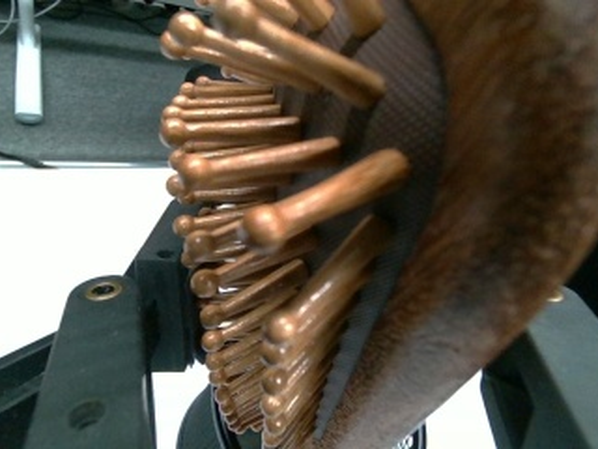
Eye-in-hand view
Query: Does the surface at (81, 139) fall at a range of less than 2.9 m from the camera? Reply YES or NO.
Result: YES
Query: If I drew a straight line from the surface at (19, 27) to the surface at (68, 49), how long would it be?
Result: Approximately 0.17 m.
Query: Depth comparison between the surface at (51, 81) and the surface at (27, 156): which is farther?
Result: The surface at (51, 81) is the more distant one.
